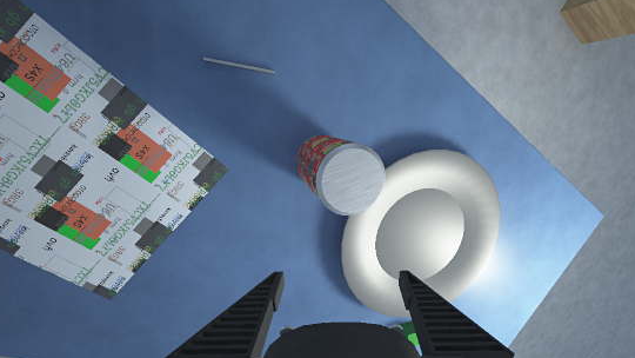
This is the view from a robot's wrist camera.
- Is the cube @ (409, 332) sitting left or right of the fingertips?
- Right, as far as I can tell.
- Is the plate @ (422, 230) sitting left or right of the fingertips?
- Right, as far as I can tell.
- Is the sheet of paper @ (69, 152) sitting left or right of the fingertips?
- Left, as far as I can tell.
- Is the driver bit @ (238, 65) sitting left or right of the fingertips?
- Left, as far as I can tell.
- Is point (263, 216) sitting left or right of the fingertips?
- Left, as far as I can tell.
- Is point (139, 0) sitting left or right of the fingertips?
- Left, as far as I can tell.
